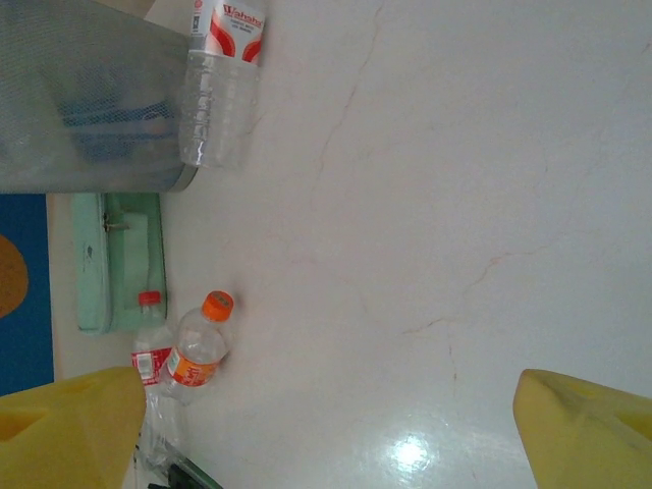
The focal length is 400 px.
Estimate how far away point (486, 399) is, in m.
0.229
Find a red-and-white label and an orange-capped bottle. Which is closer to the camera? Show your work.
Red-and-white label: at (227, 28), depth ~ 35.9 cm
Orange-capped bottle: at (205, 335), depth ~ 43.1 cm
Compare the depths: 35.9 < 43.1
Answer: red-and-white label
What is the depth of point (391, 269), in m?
0.280
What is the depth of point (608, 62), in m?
0.181
